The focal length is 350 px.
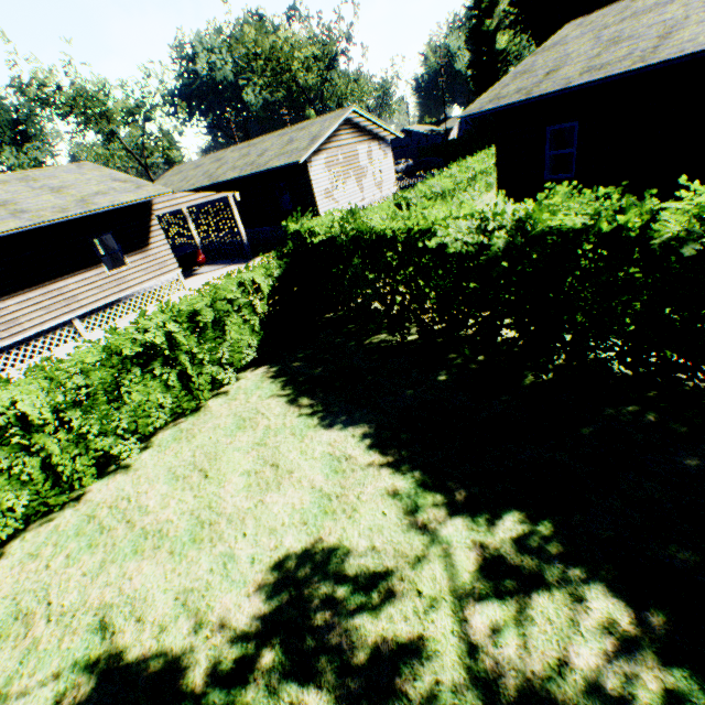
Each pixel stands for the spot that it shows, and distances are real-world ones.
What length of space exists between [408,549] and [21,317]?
16.1 m

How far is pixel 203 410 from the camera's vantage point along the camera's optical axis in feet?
26.2

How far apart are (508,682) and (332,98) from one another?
76717 millimetres

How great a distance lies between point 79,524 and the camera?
5.79 meters

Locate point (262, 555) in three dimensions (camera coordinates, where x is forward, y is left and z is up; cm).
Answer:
(461, 117, -266)

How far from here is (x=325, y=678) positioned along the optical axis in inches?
133

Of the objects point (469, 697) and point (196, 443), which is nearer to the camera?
point (469, 697)

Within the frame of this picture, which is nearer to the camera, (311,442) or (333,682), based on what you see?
(333,682)

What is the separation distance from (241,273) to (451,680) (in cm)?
886

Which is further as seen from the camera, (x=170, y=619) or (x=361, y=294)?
(x=361, y=294)

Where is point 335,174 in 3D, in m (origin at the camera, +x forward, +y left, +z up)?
(30.89, 1.50, 15.59)

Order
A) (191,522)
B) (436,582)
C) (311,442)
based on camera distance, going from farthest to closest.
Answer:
(311,442)
(191,522)
(436,582)

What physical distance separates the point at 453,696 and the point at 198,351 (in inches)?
285

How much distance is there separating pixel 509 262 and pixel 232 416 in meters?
6.02

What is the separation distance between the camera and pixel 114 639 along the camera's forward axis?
4113 millimetres

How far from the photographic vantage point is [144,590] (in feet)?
14.9

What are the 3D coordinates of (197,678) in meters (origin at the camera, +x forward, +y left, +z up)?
(3.61, 1.58, -3.33)

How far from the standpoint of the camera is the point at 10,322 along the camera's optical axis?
1288 cm

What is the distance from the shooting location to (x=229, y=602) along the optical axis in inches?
165

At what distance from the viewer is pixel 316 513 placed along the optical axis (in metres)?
4.98

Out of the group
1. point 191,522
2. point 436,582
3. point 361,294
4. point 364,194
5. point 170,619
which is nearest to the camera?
point 436,582

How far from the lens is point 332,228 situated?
8.48m

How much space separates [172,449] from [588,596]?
686 cm
